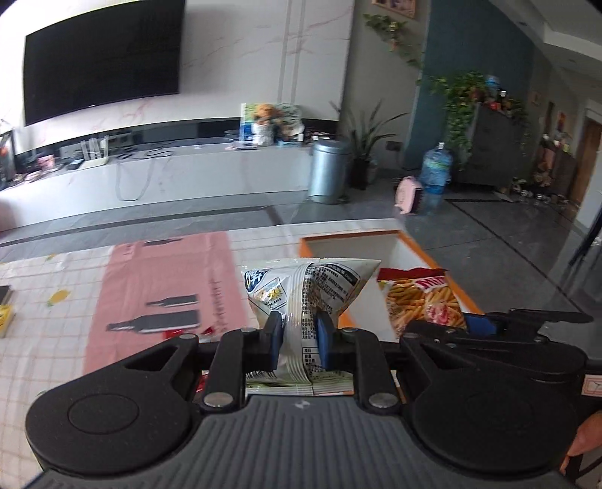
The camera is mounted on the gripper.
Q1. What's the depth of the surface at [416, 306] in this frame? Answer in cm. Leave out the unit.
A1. 20

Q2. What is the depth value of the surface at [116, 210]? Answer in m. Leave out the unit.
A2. 1.52

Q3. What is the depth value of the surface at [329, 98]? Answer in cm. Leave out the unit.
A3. 189

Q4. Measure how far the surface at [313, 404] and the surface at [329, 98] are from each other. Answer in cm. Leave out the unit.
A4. 220

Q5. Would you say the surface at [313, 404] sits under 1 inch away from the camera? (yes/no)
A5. No

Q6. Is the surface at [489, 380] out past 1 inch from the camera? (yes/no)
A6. Yes

